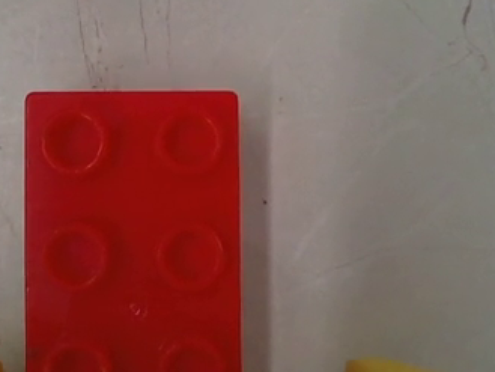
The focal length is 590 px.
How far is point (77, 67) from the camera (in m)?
0.11
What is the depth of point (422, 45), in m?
0.11
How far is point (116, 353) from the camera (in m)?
0.09
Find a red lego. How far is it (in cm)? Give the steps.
Location: (133, 235)
Edges: (26, 308), (239, 308)
Apparent size = 239 - 26 = 213 px
Real size: about 3.1 cm
Depth = focal length * real size / apparent size = 590 * 3.1 / 213 = 8.6 cm
